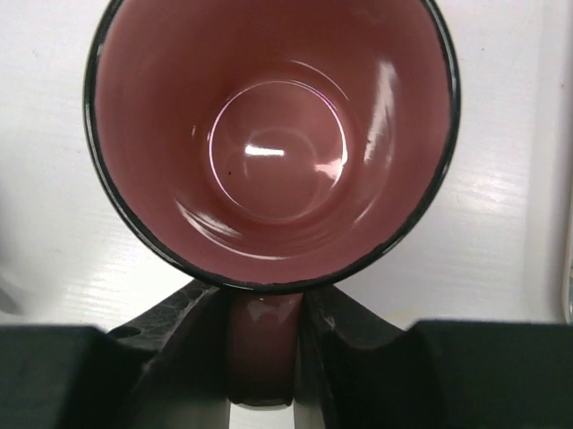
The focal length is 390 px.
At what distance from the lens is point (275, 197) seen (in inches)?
5.22

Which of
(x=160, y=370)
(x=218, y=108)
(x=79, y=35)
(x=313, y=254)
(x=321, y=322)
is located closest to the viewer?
(x=160, y=370)

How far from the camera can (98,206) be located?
204 millimetres

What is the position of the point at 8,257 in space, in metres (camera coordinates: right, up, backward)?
(-0.154, -0.024, -0.206)

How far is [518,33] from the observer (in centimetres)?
20.0

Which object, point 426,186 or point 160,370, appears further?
point 426,186

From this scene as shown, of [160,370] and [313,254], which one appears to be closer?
[160,370]

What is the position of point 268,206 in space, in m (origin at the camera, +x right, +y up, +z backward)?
(-0.006, 0.003, -0.133)

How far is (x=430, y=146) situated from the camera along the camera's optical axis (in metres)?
0.09

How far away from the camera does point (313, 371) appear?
0.08m

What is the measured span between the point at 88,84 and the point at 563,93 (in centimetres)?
22.3

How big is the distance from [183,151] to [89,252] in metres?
0.12

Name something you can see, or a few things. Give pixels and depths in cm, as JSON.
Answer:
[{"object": "upright pink mug", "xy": [275, 152], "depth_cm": 13.2}]

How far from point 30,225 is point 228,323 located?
16.0cm

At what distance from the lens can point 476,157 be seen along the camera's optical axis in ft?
0.67

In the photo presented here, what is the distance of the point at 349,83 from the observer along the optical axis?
4.62 inches

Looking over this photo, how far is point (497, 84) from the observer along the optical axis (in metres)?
0.20

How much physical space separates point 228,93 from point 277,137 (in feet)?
0.07
